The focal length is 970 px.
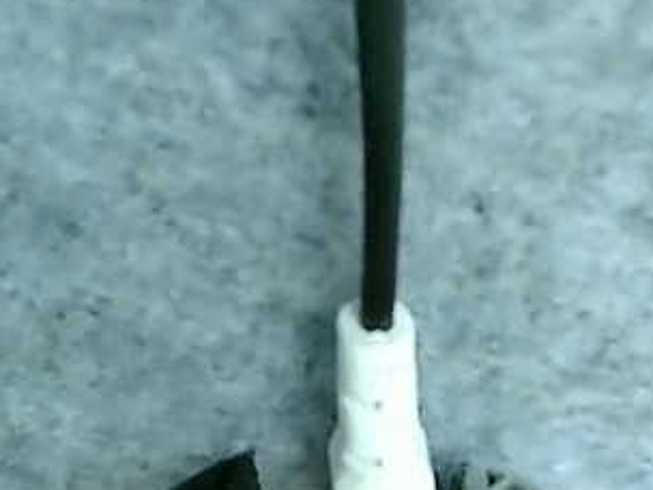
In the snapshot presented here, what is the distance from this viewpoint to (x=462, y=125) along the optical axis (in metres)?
0.099

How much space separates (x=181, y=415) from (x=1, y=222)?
0.107 ft

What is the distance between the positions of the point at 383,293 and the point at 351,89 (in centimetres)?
2.1

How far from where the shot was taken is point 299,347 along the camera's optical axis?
114 millimetres

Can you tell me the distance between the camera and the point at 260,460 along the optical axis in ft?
0.409

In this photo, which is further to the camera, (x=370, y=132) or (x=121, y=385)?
(x=121, y=385)

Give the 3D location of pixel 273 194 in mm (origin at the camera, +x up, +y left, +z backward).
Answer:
(5, 6, -103)

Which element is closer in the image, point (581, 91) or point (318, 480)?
point (581, 91)

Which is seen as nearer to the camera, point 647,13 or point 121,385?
point 647,13

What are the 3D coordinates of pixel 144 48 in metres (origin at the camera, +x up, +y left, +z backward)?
(0.019, 0.018, -0.096)

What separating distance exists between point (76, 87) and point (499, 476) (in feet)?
0.220

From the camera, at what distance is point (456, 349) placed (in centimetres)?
11.4

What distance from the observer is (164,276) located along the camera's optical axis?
0.110m

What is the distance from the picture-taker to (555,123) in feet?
0.323

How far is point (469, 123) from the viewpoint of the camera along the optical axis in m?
0.099

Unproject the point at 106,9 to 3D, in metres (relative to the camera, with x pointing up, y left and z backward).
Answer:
(0.022, 0.021, -0.094)

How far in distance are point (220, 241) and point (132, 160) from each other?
1.3 centimetres

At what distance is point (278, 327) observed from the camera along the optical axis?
11.3 cm

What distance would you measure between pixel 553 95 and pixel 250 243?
35 millimetres

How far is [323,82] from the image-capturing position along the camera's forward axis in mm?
97
